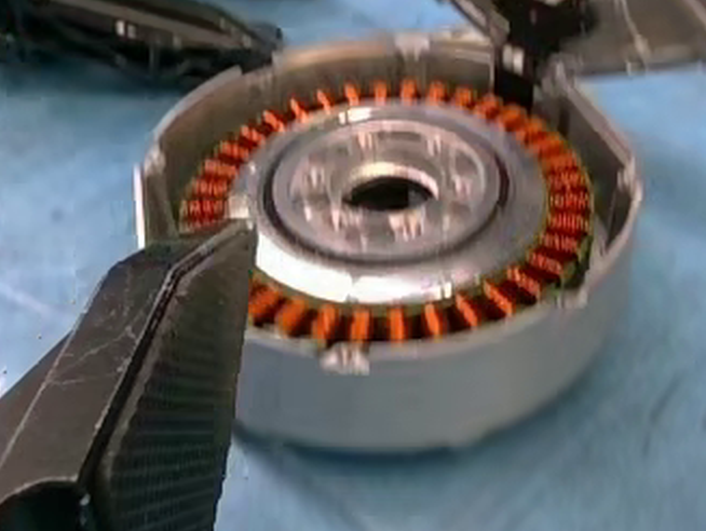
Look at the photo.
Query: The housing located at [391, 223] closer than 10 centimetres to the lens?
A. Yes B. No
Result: B. No
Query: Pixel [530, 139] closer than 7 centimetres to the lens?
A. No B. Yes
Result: A. No
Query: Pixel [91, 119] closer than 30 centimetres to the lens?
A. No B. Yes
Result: B. Yes
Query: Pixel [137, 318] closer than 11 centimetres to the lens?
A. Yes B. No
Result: A. Yes
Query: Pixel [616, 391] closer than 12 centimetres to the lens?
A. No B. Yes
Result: A. No
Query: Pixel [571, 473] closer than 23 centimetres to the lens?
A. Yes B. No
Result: A. Yes
